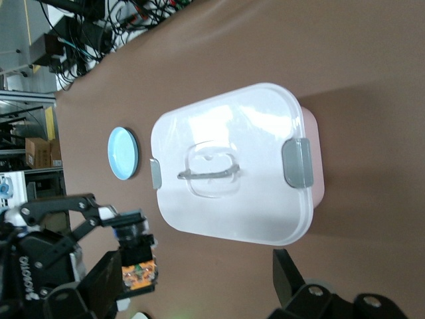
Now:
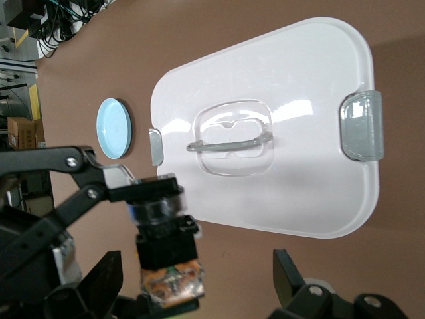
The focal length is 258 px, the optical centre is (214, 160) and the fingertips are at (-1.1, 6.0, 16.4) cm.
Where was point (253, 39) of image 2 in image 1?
[223, 95]
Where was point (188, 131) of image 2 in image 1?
[180, 162]
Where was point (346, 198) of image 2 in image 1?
[289, 215]
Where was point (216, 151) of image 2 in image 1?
[200, 178]
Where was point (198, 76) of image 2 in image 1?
[186, 120]
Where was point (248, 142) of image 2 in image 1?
[220, 173]
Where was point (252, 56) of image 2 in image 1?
[223, 108]
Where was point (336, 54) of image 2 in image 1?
[277, 111]
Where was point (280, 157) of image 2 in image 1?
[245, 184]
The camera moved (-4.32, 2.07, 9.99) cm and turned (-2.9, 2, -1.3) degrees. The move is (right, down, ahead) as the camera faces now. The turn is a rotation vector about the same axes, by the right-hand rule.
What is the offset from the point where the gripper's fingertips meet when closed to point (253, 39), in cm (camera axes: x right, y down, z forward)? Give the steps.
Match in image 1: (223, 95)
Lens distortion: small
Corrected for the turn = (223, 95) rotated by (2.9, -2, 1.3) degrees = (216, 81)
Disparity in y = 81 − 39 = 42 px
Pixels from centre = 81 − 160 = -79 px
Depth = (focal length × move down − pixels from centre × move ahead) ÷ disparity = (258 × 2.07 − (-79) × 9.99) ÷ 42 = (534.06 − (-789.21)) ÷ 42 = 1323.27 ÷ 42 = 31.5 cm
Right of the camera ≈ 4.8 cm
Down from the camera ≈ -14.9 cm
From the fingertips = (right, down, depth) − fingertips = (4.8, -14.9, 31.5) − (-1.1, 6.0, 16.4) = (5.9, -20.9, 15.1) cm
Between the fingers? no
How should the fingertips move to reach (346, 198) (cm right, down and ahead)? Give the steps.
Match in image 1: (289, 215)
Lens distortion: small
Corrected for the turn = (289, 215) rotated by (2.9, -2, 1.3) degrees = (278, 203)
Disparity in x = 278 − 346 = -68 px
Pixels from centre = 278 − 214 = 64 px
Depth = (focal length × move right − pixels from centre × move ahead) ÷ disparity = (258 × (-4.32) − 64 × 9.99) ÷ (-68) = (-1114.56 − 639.36) ÷ (-68) = -1753.92 ÷ (-68) = 25.8 cm
Right of the camera ≈ 13.4 cm
Down from the camera ≈ 3.8 cm
From the fingertips = (right, down, depth) − fingertips = (13.4, 3.8, 25.8) − (-1.1, 6.0, 16.4) = (14.5, -2.2, 9.4) cm
Between the fingers? no
